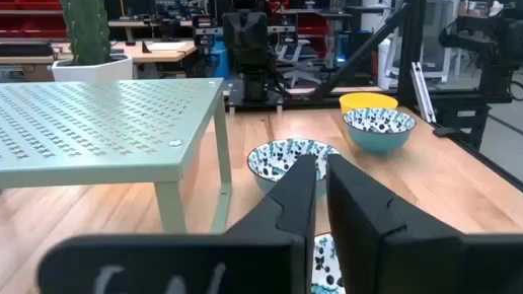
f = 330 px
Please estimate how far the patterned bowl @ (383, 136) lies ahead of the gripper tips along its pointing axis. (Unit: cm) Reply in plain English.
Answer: 35.6 centimeters from the fingertips.
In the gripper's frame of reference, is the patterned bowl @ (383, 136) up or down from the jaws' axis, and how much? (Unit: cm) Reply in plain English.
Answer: Move the gripper 14.3 centimeters down.
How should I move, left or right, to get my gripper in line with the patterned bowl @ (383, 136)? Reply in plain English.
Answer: Easy: right.
